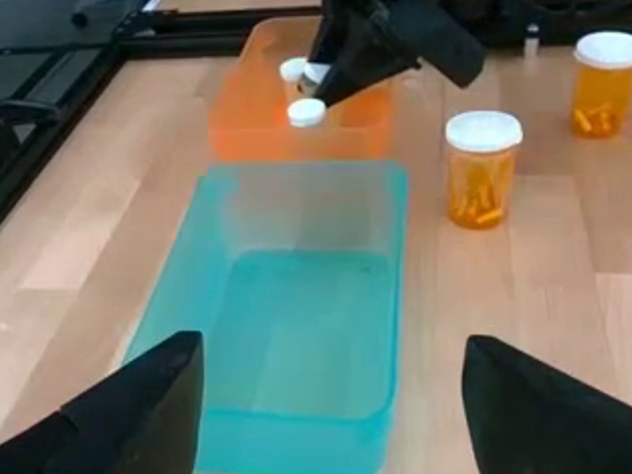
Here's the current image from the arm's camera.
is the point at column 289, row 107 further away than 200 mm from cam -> Yes
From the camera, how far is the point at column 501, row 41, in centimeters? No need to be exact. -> Approximately 63 cm.
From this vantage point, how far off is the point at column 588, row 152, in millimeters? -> That's 499 mm.
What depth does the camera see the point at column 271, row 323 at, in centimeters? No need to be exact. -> I'd say 40 cm.
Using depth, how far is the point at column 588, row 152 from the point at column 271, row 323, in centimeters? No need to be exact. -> Straight line: 28 cm.
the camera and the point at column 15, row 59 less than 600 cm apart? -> Yes
